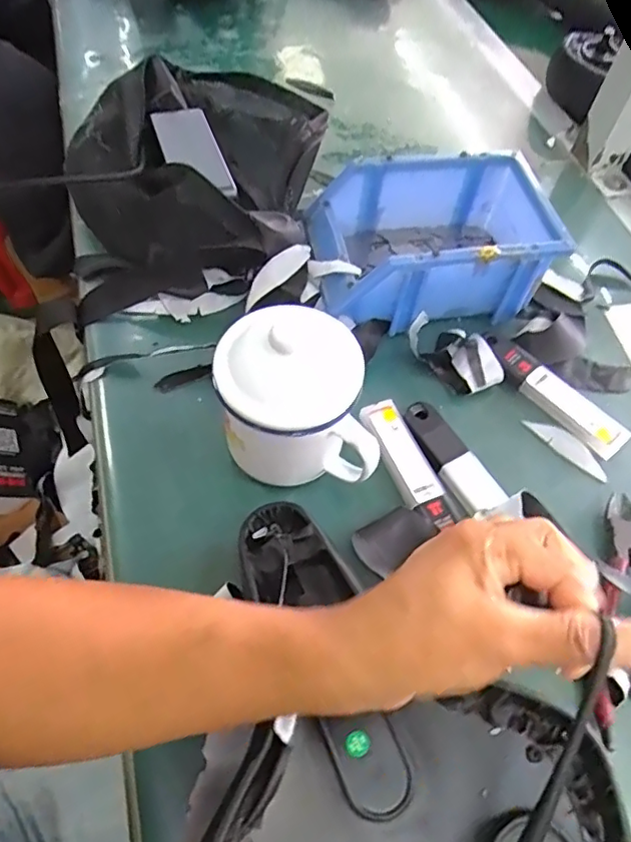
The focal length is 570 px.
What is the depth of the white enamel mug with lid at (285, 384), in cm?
34.6
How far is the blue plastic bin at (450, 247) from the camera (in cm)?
45.3
